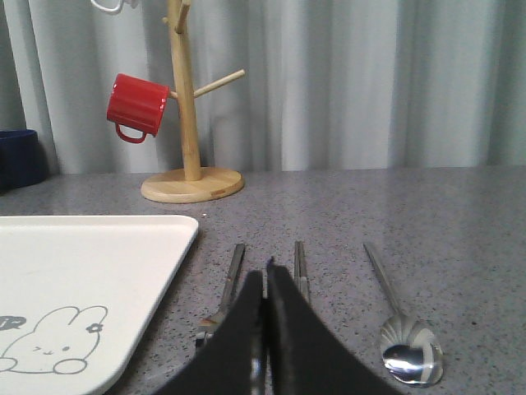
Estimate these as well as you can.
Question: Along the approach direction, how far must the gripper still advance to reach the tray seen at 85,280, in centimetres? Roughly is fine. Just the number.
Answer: 20

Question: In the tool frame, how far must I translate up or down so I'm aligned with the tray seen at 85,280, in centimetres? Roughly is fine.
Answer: 13 down

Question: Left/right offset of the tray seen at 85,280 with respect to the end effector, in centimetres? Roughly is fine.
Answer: 16 to the left

